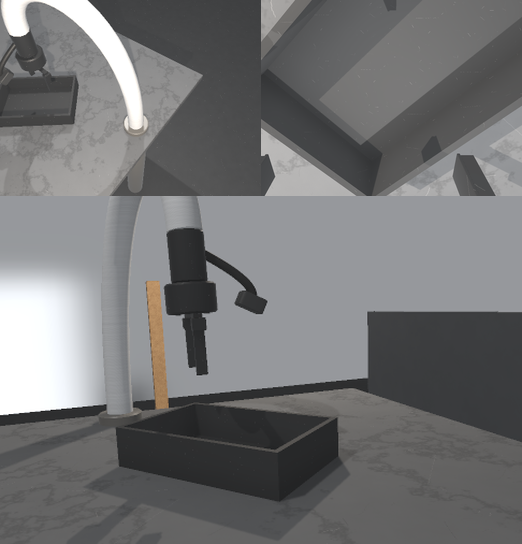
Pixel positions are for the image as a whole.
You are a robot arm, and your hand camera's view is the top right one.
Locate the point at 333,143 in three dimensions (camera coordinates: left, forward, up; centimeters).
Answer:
(6.6, 24.5, -5.2)

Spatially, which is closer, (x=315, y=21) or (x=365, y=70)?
(x=315, y=21)

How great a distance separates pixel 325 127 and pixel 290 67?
0.255ft

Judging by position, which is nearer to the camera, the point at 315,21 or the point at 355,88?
the point at 315,21

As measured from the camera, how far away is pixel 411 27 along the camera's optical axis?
0.22 metres

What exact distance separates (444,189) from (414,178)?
48 mm

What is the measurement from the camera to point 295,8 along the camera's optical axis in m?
0.15

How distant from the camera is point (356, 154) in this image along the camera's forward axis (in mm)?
267

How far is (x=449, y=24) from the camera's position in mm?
218

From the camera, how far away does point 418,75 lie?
23.9 centimetres

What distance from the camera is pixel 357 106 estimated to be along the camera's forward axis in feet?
0.82

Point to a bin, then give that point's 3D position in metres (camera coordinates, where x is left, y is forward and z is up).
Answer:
[391, 81], at (0.000, 0.240, 0.018)

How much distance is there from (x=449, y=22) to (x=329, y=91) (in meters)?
0.14

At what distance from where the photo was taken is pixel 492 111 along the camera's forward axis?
20.2 cm

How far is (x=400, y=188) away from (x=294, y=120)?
182mm

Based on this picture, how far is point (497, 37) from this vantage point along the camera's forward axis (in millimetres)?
227

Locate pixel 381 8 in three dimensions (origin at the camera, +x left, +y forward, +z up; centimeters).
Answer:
(1.0, 20.7, 8.5)
